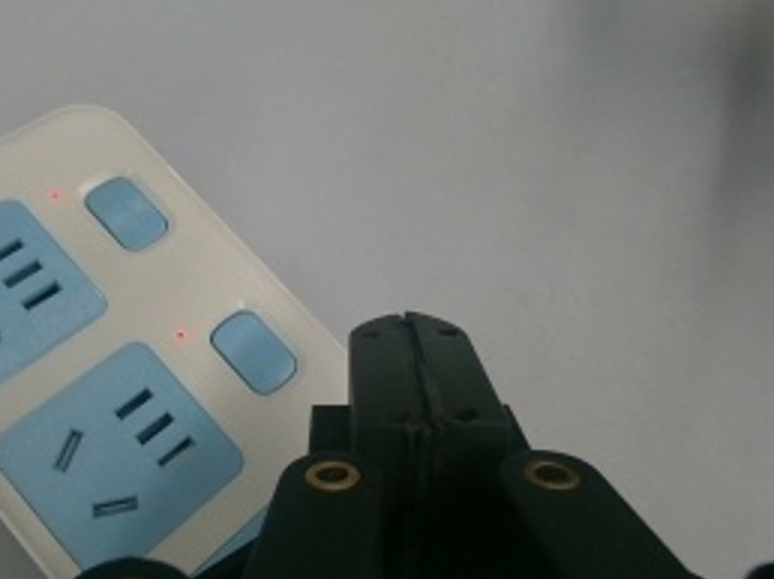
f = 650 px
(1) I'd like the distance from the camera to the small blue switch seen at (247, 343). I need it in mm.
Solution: roughly 137 millimeters
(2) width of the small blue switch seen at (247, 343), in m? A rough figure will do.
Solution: roughly 0.01 meters
